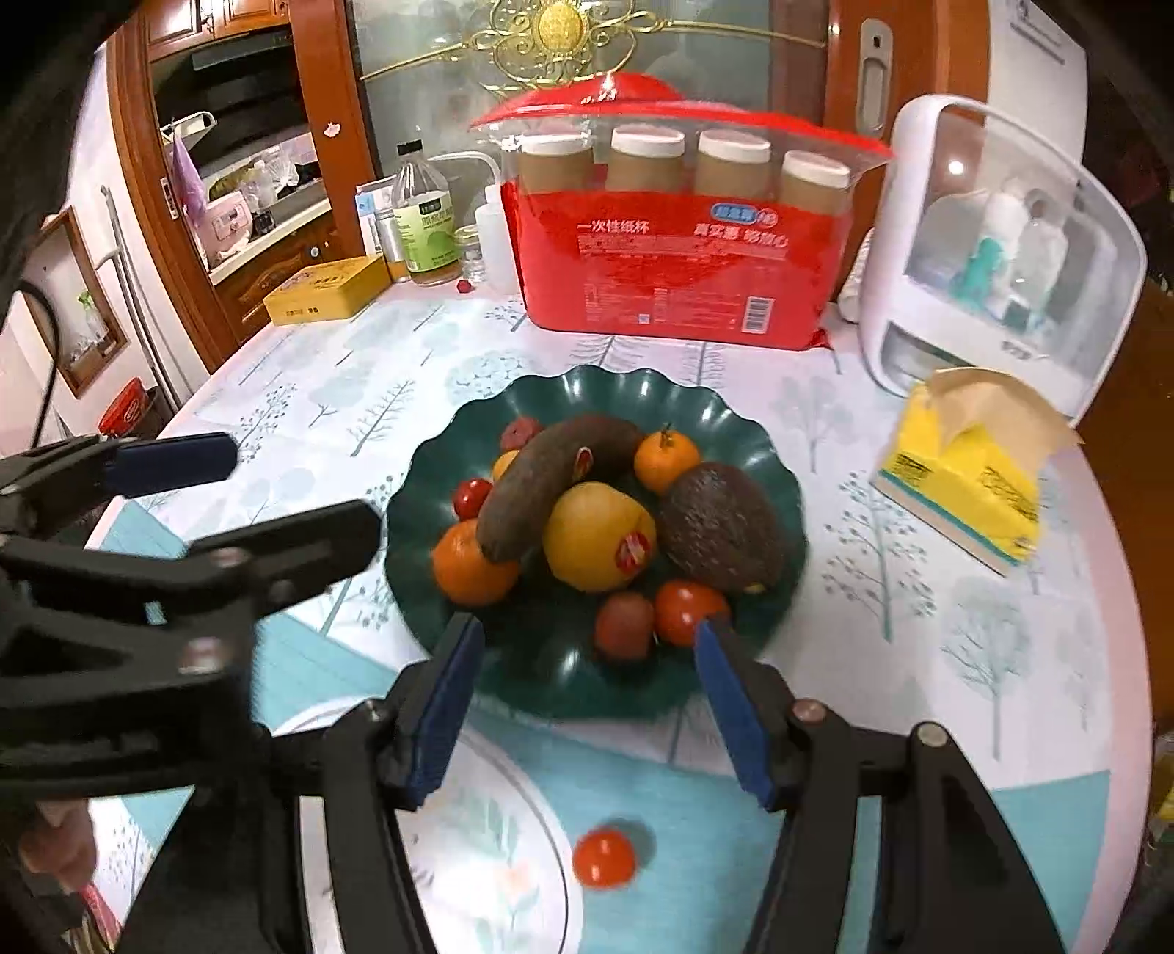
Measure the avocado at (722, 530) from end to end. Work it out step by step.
Real size ≈ 7.1 cm
Opposite edges: (673, 481), (776, 583)
Size in pixels = √((776 - 673)² + (583 - 481)²) = 145 px
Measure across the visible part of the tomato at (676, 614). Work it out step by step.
Real size ≈ 3.3 cm
Opposite edges: (655, 633), (709, 587)
Size in pixels = √((709 - 655)² + (633 - 587)²) = 71 px
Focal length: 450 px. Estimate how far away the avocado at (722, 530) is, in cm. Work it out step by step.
Distance from the camera = focal length · real size / size in pixels = 450 · 7.1 / 145 = 22.0 cm
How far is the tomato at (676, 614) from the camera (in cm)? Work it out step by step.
Distance from the camera = focal length · real size / size in pixels = 450 · 3.3 / 71 = 20.9 cm
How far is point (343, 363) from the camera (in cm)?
40.5
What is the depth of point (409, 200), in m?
0.42
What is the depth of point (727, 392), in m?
0.34
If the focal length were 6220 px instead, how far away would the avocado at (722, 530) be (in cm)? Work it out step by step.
Distance from the camera = focal length · real size / size in pixels = 6220 · 7.1 / 145 = 304.6 cm
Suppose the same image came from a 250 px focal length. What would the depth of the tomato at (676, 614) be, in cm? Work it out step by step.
Distance from the camera = focal length · real size / size in pixels = 250 · 3.3 / 71 = 11.6 cm
